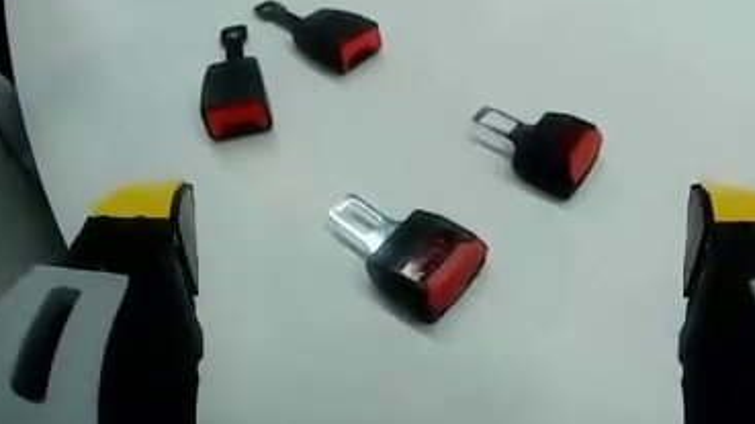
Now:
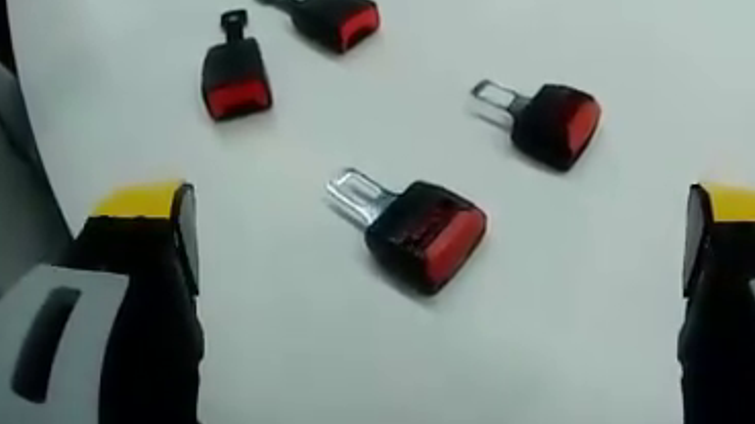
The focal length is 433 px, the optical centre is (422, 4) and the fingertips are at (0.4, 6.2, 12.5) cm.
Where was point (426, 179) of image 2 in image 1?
[427, 208]
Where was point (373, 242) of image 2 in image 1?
[374, 271]
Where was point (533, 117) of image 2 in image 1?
[534, 145]
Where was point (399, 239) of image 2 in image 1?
[401, 269]
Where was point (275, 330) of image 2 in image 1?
[275, 354]
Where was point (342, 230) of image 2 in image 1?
[344, 257]
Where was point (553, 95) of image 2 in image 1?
[555, 123]
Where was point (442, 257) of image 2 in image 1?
[443, 287]
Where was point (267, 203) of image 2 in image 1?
[267, 227]
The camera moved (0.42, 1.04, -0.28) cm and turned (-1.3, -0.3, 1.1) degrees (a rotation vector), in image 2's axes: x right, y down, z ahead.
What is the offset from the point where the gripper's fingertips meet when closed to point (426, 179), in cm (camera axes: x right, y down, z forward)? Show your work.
Same point in image 1: (427, 208)
Lens distortion: too large to triangulate
Depth by eye: about 24.8 cm
Right of the camera: about 0.2 cm
Down from the camera: about 10.7 cm
From the fingertips = (right, down, depth) - fingertips = (0.2, 10.7, 24.8) - (0.4, 6.2, 12.5) = (-0.2, 4.5, 12.3) cm
Between the fingers? no
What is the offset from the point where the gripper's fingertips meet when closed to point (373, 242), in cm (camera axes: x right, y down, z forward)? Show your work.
Same point in image 1: (374, 271)
Lens distortion: too large to triangulate
Depth by eye: about 18.8 cm
Right of the camera: about -2.4 cm
Down from the camera: about 11.7 cm
From the fingertips = (right, down, depth) - fingertips = (-2.4, 11.7, 18.8) - (0.4, 6.2, 12.5) = (-2.8, 5.5, 6.3) cm
Between the fingers? no
